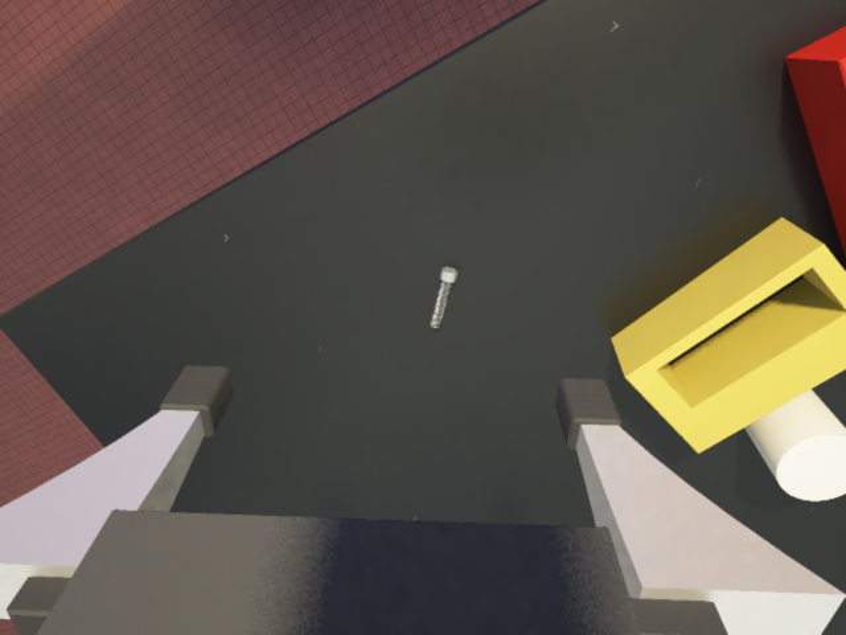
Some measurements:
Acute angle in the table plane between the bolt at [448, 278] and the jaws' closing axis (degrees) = 78
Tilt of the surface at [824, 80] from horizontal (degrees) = 90
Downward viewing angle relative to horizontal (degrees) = 63
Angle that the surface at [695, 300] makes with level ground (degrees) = 90
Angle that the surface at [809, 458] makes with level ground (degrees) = 0
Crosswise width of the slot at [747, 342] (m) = 0.03
